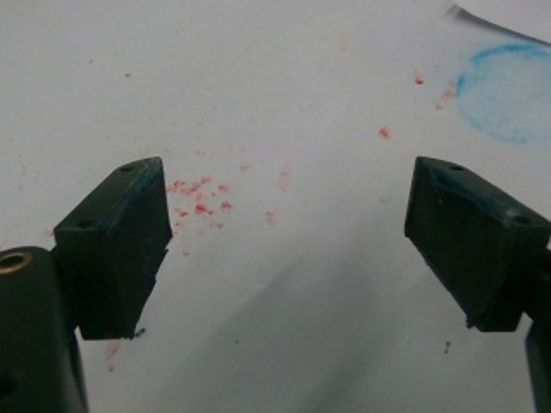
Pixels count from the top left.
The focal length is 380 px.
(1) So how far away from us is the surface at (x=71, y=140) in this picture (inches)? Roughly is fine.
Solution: About 7 inches
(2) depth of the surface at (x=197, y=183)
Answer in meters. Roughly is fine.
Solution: About 0.15 meters
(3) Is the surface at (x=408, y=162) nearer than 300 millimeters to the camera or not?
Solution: Yes
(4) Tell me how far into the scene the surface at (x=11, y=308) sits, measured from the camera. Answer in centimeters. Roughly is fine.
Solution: About 6 centimeters
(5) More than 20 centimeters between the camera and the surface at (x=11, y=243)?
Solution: No
